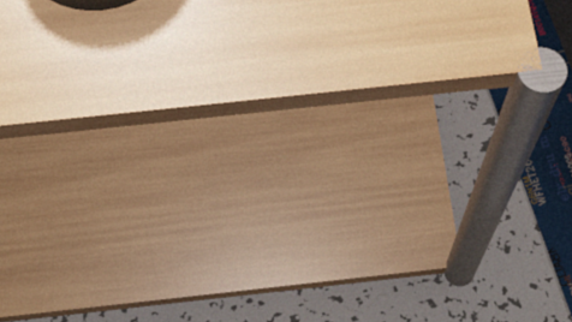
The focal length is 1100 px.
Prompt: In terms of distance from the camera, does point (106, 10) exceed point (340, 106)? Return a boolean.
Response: false

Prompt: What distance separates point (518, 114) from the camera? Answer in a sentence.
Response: From where the picture was taken, point (518, 114) is about 0.390 m away.

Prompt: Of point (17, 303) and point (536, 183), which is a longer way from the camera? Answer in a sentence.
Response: Checking point (17, 303) against point (536, 183), the farther from the camera turns out to be point (536, 183).

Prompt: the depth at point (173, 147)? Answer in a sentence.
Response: Along the camera's viewing axis, point (173, 147) is 0.629 m out.

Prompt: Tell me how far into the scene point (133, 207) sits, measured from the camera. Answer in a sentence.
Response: Point (133, 207) lies at roughly 0.617 m from the camera.

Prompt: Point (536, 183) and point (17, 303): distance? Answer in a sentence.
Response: The estimated distance from point (17, 303) to point (536, 183) is 1.007 m.

